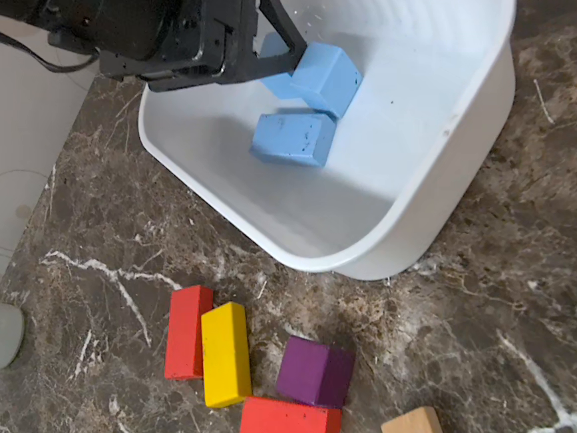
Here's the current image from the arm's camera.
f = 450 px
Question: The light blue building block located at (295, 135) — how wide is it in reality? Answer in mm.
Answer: 33 millimeters

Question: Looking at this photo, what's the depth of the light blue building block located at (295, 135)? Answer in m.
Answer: 0.30 meters.

